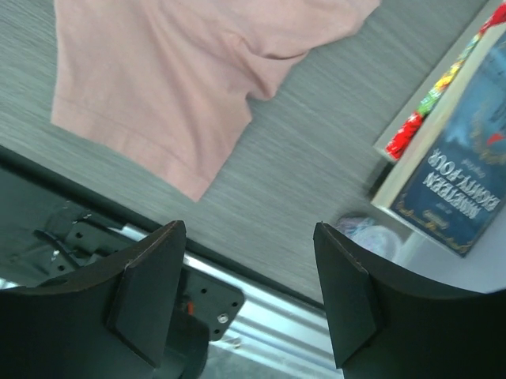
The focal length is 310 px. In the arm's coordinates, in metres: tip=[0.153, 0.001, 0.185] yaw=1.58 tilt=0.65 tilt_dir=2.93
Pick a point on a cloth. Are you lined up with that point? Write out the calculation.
Cloth: pixel (159, 75)
Going straight down, the gripper lands at: (223, 165)
Offset right in the image ≈ -0.058 m
Offset up in the image ≈ 0.086 m
Image right, in the arm's axes = (cos(yaw), sin(yaw)) = (cos(1.58), sin(1.58)) = (-0.009, 1.000)
Image up, in the arm's axes = (-sin(yaw), cos(yaw)) = (-1.000, -0.009)
Move = offset right * image right + offset up * image up = -0.058 * (-0.009, 1.000) + 0.086 * (-1.000, -0.009) = (-0.085, -0.059) m
New position = tip + move = (0.153, 0.001) + (-0.085, -0.059) = (0.068, -0.058) m
Length of the move = sqrt((-0.085)^2 + (-0.059)^2) = 0.103 m
Lined up (within 0.02 m)? 0.103 >= 0.02, so no
